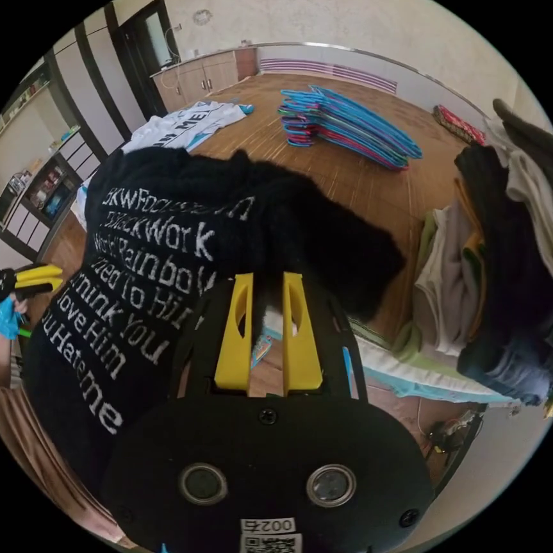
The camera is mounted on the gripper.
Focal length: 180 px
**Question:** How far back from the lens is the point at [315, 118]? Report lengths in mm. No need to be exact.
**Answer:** 397

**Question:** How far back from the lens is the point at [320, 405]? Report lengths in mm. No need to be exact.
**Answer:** 48

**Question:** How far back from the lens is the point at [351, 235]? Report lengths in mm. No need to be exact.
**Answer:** 255

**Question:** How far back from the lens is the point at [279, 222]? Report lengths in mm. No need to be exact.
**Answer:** 238

